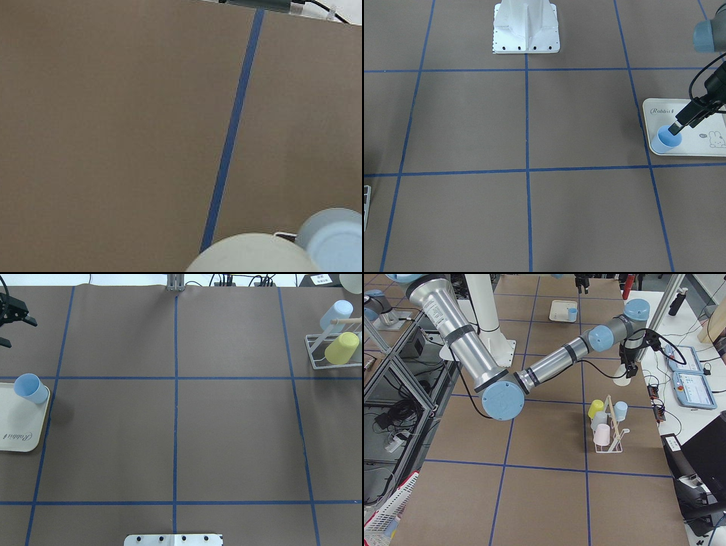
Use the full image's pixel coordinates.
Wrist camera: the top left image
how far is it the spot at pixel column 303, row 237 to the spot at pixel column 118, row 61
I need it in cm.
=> 30.3
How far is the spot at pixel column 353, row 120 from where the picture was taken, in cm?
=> 48.3
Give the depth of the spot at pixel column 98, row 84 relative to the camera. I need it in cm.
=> 54.2
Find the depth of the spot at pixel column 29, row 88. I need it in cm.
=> 55.7
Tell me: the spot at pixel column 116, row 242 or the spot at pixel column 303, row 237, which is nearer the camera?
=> spot at pixel column 303, row 237
